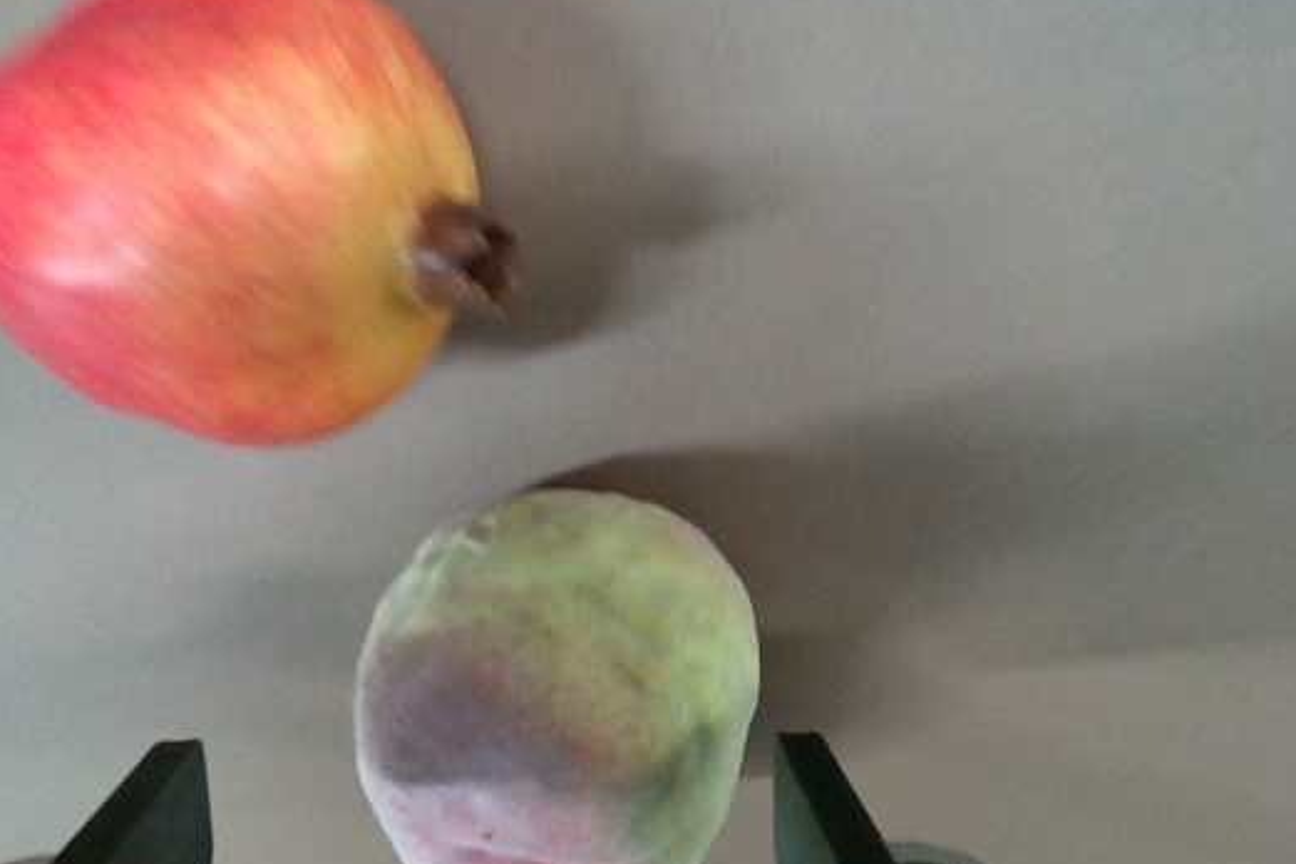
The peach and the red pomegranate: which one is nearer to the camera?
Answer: red pomegranate
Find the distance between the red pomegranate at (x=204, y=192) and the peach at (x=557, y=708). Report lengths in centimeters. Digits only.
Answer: 8.8
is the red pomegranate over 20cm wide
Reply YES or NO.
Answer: NO
